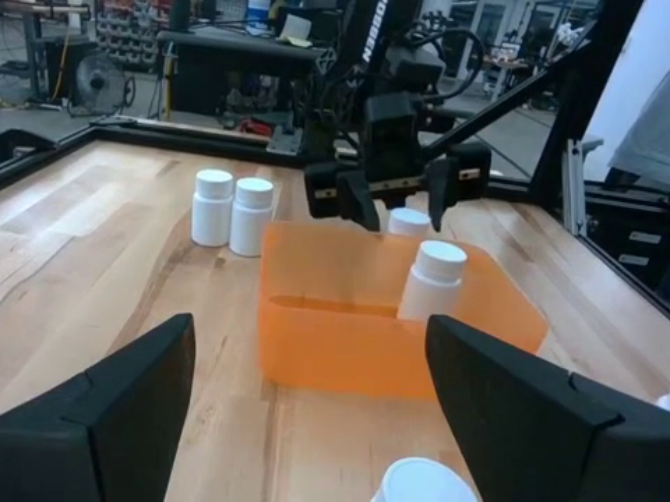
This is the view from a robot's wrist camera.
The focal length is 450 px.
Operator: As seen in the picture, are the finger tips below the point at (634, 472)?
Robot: No.
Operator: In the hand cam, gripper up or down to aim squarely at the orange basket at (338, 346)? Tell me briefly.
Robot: Needs to go down.
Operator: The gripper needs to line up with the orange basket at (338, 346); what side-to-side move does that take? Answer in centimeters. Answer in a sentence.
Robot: It comes to 3.1 cm right.
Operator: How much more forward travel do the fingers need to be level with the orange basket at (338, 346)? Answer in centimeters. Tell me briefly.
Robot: About 14.9 cm.
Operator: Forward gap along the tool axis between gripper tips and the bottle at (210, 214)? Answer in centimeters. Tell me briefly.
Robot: Roughly 33.0 cm ahead of the tips.
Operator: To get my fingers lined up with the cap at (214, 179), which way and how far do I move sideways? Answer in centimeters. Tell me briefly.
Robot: From here, 6.6 cm left.
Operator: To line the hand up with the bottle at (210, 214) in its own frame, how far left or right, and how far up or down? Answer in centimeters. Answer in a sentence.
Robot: You'd move 7.1 cm left and 5.7 cm down.
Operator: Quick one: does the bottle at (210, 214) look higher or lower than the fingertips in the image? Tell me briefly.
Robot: In the image, the bottle at (210, 214) appears higher than the fingertips.
